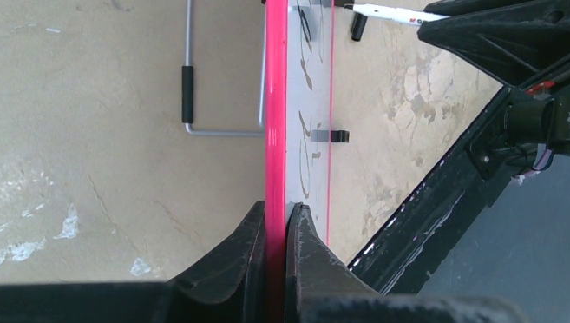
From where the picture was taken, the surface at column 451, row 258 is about 21 in away.
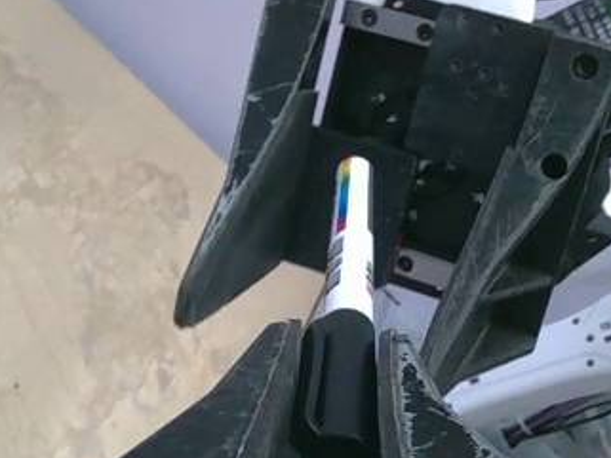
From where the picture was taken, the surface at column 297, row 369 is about 5 in away.
